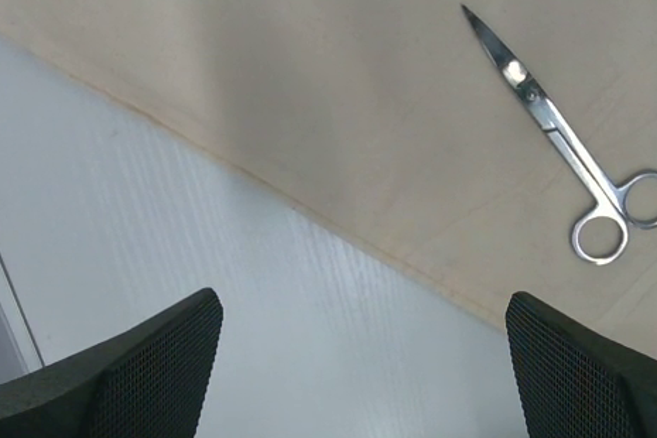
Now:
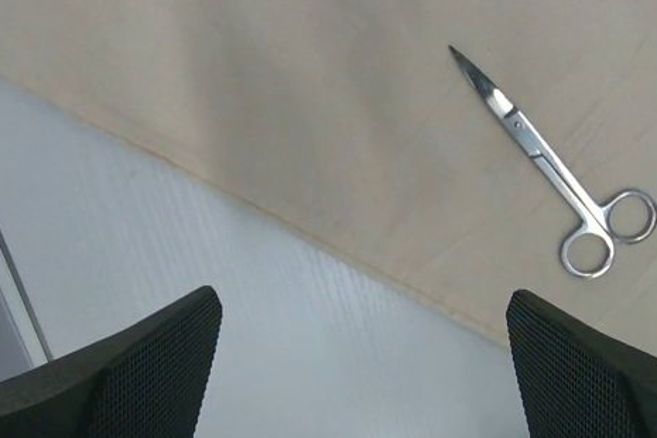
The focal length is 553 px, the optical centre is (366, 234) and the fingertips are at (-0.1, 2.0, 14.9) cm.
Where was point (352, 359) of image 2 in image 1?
[345, 340]
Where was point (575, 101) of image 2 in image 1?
[595, 71]
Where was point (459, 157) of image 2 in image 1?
[467, 128]
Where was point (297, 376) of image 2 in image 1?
[287, 356]
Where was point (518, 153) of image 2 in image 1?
[531, 126]
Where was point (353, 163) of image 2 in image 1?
[353, 130]
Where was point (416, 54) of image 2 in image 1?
[424, 11]
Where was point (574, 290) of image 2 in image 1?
[583, 276]
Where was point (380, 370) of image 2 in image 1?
[374, 353]
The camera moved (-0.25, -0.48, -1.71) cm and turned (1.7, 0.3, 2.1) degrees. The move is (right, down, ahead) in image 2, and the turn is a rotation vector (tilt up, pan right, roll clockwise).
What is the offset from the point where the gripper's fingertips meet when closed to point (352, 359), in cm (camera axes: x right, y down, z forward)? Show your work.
Same point in image 1: (345, 340)
Lens distortion: small
Without the rotation = (345, 340) rotated by (-1.7, -0.3, -2.1) degrees = (346, 358)
Disparity in x = 346 - 352 = -6 px, too small to triangulate
Depth by eye ~ 28.9 cm
Right of the camera = (x - centre x) * depth / focal length = (352 - 366) * 28.9 / 553 = -0.7 cm
Down from the camera = (y - centre y) * depth / focal length = (359 - 234) * 28.9 / 553 = 6.5 cm
Offset = (right, down, depth) - fingertips = (-0.7, 6.5, 28.9) - (-0.1, 2.0, 14.9) = (-0.6, 4.5, 14.0) cm
Is that point where the fingertips would close? no
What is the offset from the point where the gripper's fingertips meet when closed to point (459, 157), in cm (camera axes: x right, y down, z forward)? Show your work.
Same point in image 1: (467, 128)
Lens distortion: small
Without the rotation = (467, 128) rotated by (-1.7, -0.3, -2.1) degrees = (460, 141)
Disparity in y = 141 - 157 = -16 px
Pixels from centre = 141 - 234 = -93 px
Depth = (focal length * move down - pixels from centre * move ahead) / disparity = (553 * (-0.48) - (-93) * (-1.71)) / (-16) = (-265.44 - 159.03) / (-16) = -424.47 / (-16) = 26.5 cm
Right of the camera = (x - centre x) * depth / focal length = (459 - 366) * 26.5 / 553 = 4.5 cm
Down from the camera = (y - centre y) * depth / focal length = (157 - 234) * 26.5 / 553 = -3.7 cm
Offset = (right, down, depth) - fingertips = (4.5, -3.7, 26.5) - (-0.1, 2.0, 14.9) = (4.6, -5.7, 11.6) cm
Is that point where the fingertips would close? no
